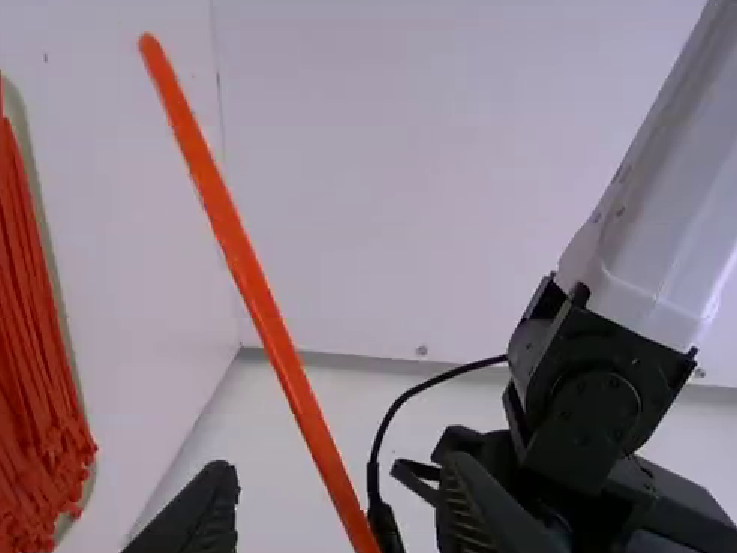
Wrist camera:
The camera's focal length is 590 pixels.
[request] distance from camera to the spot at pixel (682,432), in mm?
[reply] 906 mm
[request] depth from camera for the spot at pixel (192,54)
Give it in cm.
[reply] 71 cm
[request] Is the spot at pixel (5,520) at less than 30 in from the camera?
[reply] yes
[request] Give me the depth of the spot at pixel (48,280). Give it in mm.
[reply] 446 mm
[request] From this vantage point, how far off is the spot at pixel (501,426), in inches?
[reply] 35 in
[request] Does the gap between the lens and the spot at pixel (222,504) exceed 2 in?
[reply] yes
